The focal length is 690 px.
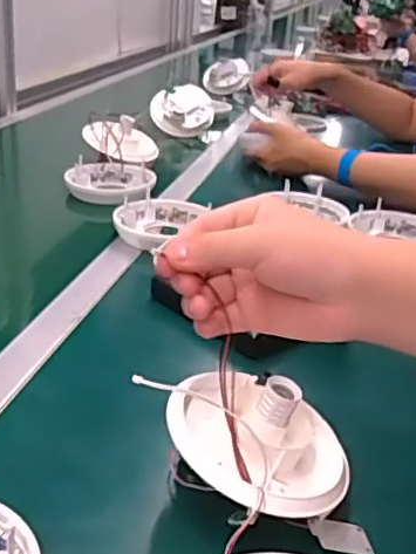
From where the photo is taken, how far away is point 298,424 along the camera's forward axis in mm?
471

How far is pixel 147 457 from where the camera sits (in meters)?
0.48

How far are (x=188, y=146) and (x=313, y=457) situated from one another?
37.13 inches

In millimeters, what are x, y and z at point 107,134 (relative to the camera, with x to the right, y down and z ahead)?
(-151, -215, 1033)

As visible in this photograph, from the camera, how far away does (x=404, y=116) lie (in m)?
1.32

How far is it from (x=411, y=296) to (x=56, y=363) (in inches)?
12.65

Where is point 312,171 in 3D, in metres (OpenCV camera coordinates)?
(0.163, -0.165, 1.075)

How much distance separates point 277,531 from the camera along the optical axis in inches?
16.27

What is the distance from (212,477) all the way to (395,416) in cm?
20.7

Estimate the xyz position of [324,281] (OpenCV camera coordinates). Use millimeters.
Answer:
(68, 3, 402)

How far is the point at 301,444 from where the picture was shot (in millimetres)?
466

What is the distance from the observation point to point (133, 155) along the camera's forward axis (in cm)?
108.9

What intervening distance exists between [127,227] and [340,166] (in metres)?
0.39

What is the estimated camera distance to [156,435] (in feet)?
1.63

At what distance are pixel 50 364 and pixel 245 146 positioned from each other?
25.09 inches

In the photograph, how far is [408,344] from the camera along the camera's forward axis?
415mm

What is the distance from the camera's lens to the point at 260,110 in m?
1.34

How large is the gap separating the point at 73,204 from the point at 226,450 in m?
0.64
